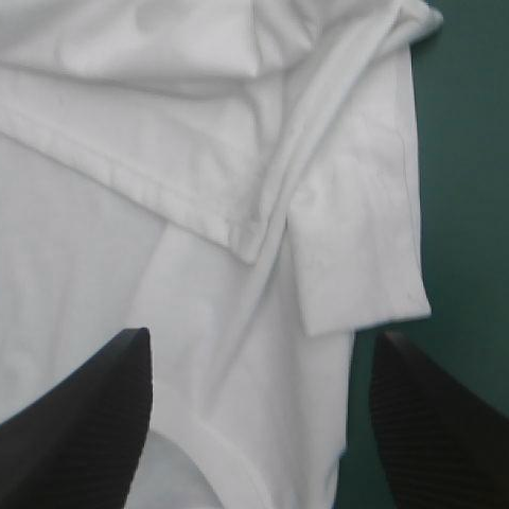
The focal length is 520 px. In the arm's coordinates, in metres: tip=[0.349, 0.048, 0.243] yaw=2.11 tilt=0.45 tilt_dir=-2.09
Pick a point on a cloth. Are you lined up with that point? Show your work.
Cloth: pixel (241, 223)
Going straight down, the gripper lands at: (324, 302)
Error right in the picture ≈ -0.046 m
Error up in the picture ≈ 0.040 m
Picture right, in the arm's axes = (cos(yaw), sin(yaw)) = (cos(2.11), sin(2.11)) = (-0.513, 0.858)
Picture up, in the arm's axes = (-sin(yaw), cos(yaw)) = (-0.858, -0.513)
Move = error right * picture right + error up * picture up = -0.046 * (-0.513, 0.858) + 0.040 * (-0.858, -0.513) = (-0.011, -0.060) m
New position = tip + move = (0.349, 0.048) + (-0.011, -0.060) = (0.338, -0.012) m
Distance to move = sqrt((-0.011)^2 + (-0.060)^2) = 0.061 m
Lined up (within 0.02 m)? 0.061 >= 0.02, so no
